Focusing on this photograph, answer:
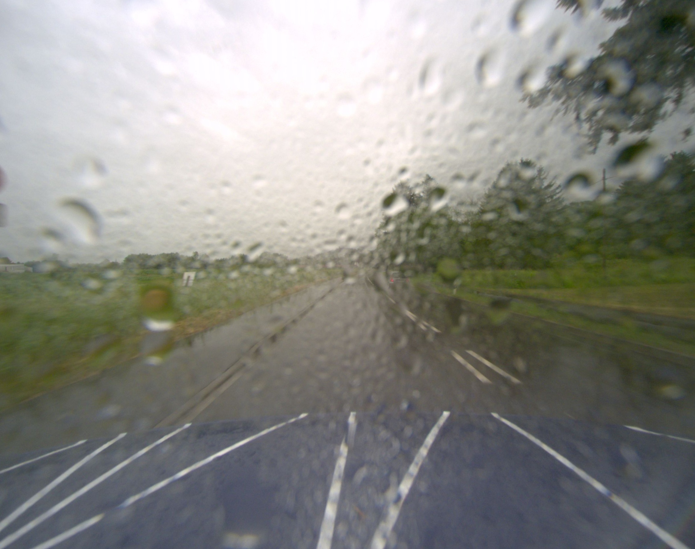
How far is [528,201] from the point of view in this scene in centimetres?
4735

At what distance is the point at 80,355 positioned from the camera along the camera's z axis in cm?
486

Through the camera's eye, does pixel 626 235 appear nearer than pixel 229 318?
No

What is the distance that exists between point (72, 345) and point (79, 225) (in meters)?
2.10

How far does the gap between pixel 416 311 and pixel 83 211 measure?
370 inches

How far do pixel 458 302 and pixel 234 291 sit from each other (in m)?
11.9

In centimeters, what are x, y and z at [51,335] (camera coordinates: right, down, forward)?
(-514, 106, 492)

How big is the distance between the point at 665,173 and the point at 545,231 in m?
31.0

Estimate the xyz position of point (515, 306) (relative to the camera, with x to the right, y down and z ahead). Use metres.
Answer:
(6.48, 1.22, 10.46)

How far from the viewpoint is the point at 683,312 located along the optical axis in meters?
9.65

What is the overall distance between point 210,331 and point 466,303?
1144 cm

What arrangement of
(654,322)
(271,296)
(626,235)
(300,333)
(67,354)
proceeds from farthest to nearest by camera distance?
(626,235) > (271,296) > (654,322) > (300,333) > (67,354)

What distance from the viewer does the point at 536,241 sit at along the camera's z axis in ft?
150

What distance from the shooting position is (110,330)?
5.65 metres

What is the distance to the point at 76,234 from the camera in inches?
166

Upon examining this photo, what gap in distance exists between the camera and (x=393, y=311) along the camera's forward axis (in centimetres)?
1063

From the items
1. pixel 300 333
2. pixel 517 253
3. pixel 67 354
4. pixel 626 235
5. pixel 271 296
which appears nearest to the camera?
pixel 67 354

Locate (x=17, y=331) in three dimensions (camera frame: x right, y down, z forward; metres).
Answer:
(-5.29, 0.91, 4.56)

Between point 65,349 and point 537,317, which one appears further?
point 537,317

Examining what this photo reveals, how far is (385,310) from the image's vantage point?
35.3ft

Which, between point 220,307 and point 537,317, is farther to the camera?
point 220,307

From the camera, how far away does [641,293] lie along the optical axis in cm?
1779

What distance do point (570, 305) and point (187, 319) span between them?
13922 millimetres
